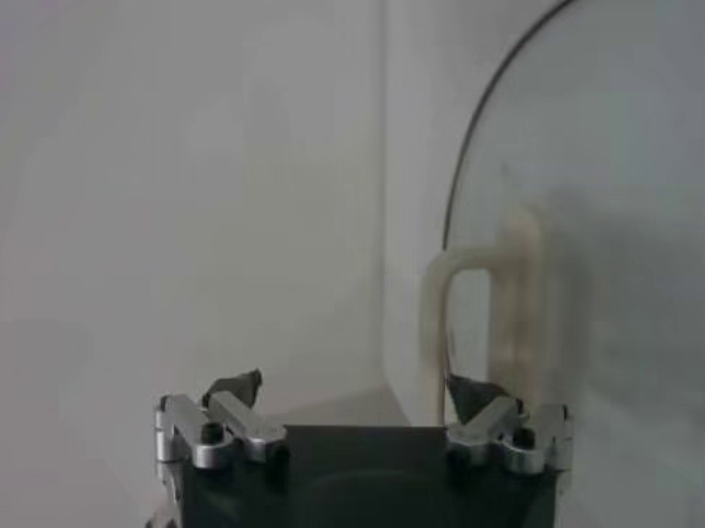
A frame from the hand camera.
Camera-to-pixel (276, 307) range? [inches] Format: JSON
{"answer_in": 20.7}
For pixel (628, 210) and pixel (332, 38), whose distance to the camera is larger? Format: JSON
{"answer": "pixel (332, 38)"}
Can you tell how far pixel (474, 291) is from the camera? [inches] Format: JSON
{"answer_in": 11.5}
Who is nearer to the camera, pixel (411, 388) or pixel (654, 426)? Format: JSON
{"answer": "pixel (654, 426)"}
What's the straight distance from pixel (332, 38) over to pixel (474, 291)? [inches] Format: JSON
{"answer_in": 12.1}
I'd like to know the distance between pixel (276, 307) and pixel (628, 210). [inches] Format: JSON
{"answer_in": 16.0}
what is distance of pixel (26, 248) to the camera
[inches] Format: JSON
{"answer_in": 18.3}
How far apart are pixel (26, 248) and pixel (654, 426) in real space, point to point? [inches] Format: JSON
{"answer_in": 21.0}
